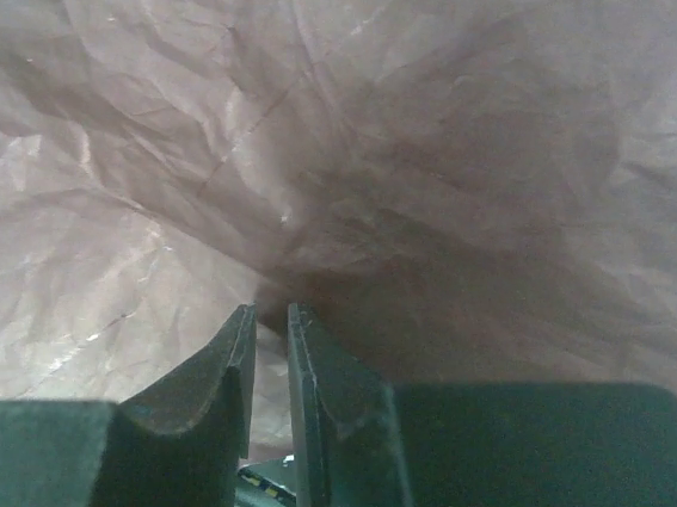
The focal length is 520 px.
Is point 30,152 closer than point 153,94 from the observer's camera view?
No

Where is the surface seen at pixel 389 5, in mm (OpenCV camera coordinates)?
(10, -51, 108)

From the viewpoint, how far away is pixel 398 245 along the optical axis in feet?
0.432

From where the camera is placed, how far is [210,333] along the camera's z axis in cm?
16.3

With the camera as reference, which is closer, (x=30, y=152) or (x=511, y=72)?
(x=511, y=72)

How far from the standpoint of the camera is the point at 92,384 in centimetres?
18.2

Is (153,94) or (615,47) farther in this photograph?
(153,94)

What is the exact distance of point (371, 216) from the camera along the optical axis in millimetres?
130

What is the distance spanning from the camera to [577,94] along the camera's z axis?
10.4 centimetres

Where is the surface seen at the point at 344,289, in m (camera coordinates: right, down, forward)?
(0.001, 0.010, 0.143)

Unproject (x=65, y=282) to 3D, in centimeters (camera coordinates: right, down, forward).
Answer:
(-9.6, 1.0, 17.2)

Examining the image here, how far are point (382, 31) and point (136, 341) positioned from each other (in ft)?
0.419

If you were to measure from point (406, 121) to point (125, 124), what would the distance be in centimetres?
7.9

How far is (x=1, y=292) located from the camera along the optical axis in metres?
0.180

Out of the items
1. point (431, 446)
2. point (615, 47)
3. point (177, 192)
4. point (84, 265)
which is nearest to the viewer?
point (431, 446)

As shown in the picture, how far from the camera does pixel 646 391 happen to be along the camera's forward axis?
0.122ft

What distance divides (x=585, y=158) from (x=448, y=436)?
0.300 feet

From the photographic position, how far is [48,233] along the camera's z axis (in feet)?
0.552

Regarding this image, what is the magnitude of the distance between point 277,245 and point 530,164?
0.217 ft

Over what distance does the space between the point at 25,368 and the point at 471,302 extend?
0.165 meters

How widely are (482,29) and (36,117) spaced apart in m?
0.133

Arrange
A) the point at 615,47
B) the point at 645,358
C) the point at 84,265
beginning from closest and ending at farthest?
1. the point at 615,47
2. the point at 645,358
3. the point at 84,265

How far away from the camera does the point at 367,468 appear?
45 millimetres
